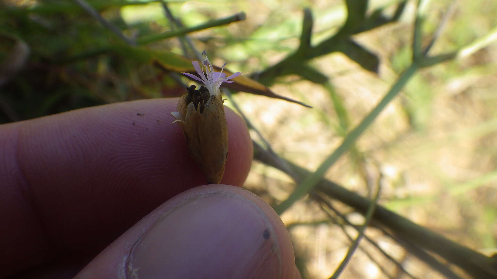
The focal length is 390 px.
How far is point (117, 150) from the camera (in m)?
0.058
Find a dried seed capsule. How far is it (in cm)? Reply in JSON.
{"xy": [205, 121], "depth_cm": 4.6}
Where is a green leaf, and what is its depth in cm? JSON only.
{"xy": [188, 67], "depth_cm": 5.8}
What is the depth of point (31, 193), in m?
0.057
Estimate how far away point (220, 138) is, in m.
0.048
